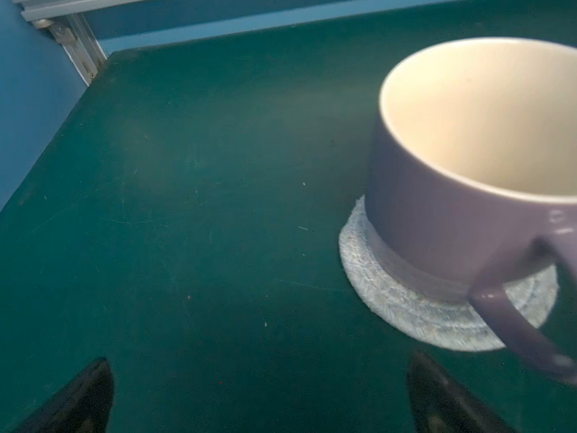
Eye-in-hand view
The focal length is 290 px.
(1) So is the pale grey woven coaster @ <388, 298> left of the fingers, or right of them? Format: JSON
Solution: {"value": "right"}
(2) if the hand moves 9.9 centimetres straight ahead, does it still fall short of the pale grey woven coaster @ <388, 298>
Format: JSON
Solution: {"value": false}
